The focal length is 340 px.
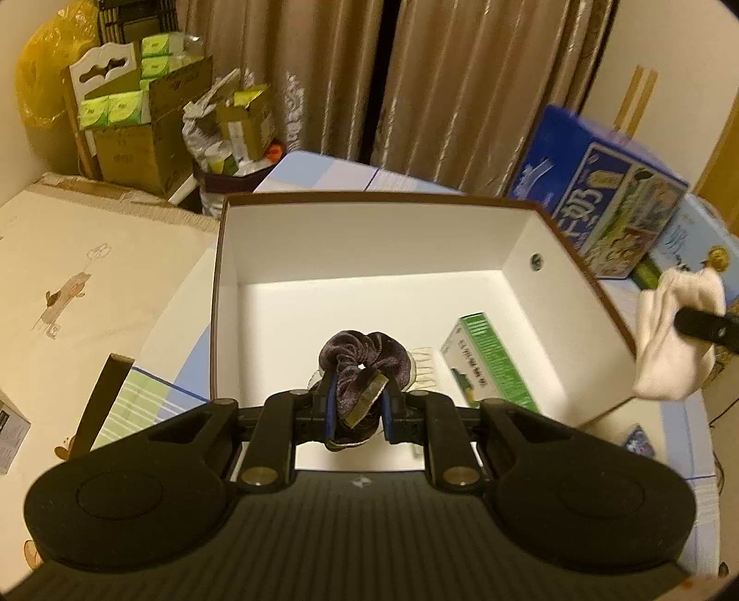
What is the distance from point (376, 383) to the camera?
0.13 metres

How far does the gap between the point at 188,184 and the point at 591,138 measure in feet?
3.68

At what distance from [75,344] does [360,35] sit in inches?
54.10

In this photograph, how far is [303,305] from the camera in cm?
36.1

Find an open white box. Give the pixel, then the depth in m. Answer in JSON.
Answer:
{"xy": [370, 241], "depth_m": 0.356}

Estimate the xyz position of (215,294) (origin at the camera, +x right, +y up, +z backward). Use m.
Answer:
(-0.096, -0.001, -0.214)

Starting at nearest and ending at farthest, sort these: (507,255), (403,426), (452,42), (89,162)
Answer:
(403,426)
(507,255)
(89,162)
(452,42)

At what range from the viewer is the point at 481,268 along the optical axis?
0.44 meters

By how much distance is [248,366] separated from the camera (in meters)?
0.30

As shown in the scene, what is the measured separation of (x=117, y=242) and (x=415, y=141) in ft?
4.02

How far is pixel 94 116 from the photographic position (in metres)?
0.67

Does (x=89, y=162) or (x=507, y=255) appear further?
(x=89, y=162)

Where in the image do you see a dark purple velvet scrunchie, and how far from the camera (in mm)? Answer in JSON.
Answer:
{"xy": [364, 361], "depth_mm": 149}

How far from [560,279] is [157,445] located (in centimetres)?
39.1

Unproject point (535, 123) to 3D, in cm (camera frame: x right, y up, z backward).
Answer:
(69.7, 68.1, -113.3)

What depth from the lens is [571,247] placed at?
1.049ft

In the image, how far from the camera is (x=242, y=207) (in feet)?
0.94

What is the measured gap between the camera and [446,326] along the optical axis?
14.71 inches

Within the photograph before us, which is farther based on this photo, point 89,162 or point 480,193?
point 480,193
